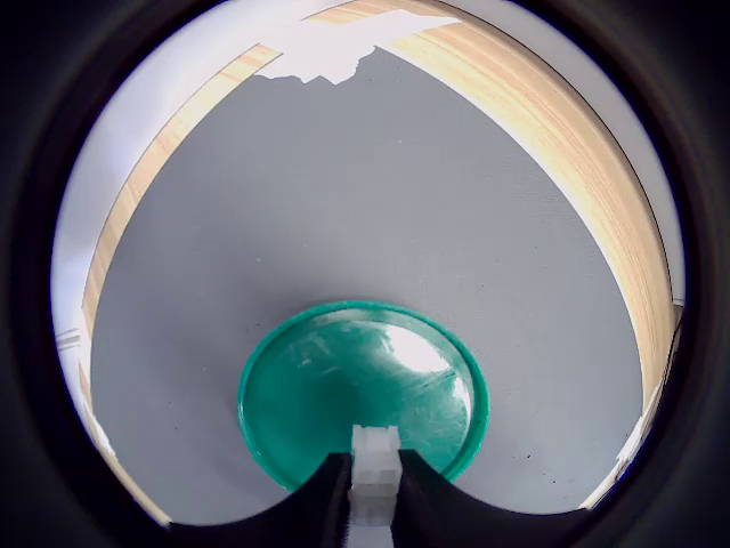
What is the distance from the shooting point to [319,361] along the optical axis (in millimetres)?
97

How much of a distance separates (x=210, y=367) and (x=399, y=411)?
6.9 centimetres

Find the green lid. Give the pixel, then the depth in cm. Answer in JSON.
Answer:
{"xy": [342, 378], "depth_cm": 9.7}

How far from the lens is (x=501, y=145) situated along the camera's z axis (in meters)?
0.102

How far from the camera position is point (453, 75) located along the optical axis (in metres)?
0.102

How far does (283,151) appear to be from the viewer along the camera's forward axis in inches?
4.03

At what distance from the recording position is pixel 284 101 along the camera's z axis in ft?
0.338

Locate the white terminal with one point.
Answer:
(375, 453)

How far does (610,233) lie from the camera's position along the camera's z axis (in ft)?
0.329

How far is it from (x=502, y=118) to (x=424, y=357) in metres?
0.098

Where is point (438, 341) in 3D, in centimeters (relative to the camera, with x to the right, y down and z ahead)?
(2.1, 1.8, 9.6)

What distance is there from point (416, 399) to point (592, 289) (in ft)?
0.283

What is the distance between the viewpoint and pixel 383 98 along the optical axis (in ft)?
0.336

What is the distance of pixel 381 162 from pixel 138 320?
0.399ft

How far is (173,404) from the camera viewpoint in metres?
0.102

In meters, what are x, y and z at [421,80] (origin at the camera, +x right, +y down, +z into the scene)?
(0.022, -0.083, 0.102)
